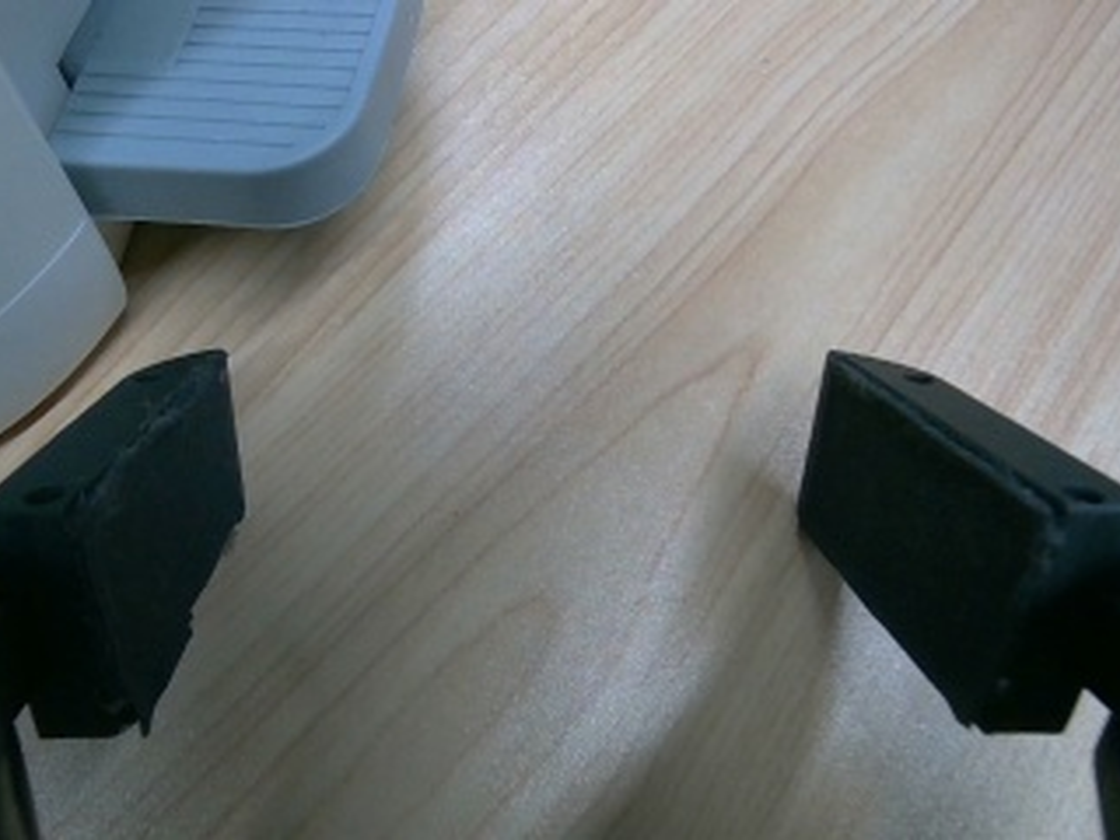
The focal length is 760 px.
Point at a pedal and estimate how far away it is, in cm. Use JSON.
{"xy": [239, 106], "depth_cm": 9.3}
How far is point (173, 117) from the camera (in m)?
0.092
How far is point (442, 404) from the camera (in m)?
0.110
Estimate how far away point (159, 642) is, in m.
0.076
